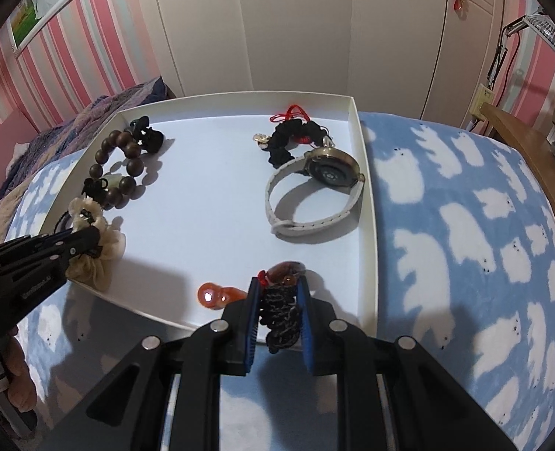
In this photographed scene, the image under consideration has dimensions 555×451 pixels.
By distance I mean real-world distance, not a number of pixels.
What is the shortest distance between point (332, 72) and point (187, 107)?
79.3 cm

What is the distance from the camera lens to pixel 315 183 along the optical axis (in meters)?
0.196

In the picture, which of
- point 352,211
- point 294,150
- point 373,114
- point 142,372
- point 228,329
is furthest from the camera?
point 373,114

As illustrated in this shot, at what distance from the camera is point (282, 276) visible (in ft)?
0.466

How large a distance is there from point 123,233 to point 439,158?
0.347 metres

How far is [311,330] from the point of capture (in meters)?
0.076

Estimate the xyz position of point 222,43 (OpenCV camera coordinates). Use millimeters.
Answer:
(-218, -715, 662)

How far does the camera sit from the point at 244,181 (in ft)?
0.663

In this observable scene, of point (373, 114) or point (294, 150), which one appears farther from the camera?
point (373, 114)

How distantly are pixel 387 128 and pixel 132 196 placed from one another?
303 millimetres

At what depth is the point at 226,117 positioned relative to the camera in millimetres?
259

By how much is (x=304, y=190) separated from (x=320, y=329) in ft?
0.440

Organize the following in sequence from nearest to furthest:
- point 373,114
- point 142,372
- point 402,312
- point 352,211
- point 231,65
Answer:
1. point 142,372
2. point 402,312
3. point 352,211
4. point 373,114
5. point 231,65

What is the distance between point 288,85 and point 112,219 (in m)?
0.907

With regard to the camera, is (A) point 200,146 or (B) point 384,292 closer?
(B) point 384,292

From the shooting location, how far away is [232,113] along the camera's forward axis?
25.5 centimetres

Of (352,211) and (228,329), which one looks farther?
(352,211)

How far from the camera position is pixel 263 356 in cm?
13.0

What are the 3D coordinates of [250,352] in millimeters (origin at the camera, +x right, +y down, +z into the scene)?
(-9, 44, 70)

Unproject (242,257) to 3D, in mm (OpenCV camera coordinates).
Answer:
(-26, 23, 166)

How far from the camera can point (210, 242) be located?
0.569 ft

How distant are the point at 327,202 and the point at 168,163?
0.570ft

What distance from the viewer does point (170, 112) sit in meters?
0.259
